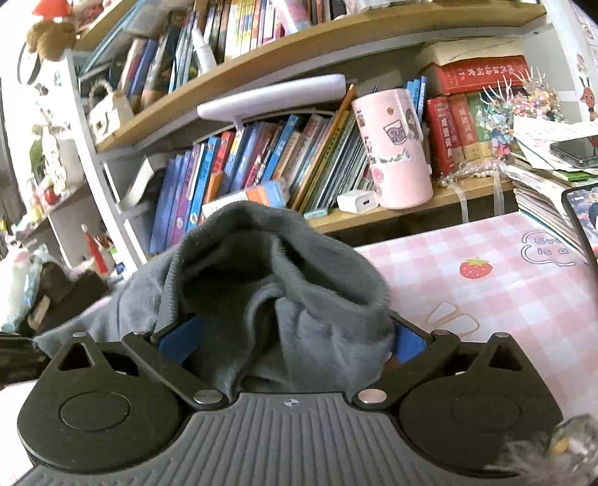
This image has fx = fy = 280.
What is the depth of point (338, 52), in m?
0.394
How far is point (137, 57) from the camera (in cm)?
40.5
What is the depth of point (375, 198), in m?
0.398
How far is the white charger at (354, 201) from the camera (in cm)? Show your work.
Real size ≈ 6.4 cm
Endpoints: (336, 201), (378, 201)
Apparent size = 378 - 336 = 42 px
Depth = focal length · real size / apparent size = 280 · 6.4 / 42 = 42.7 cm
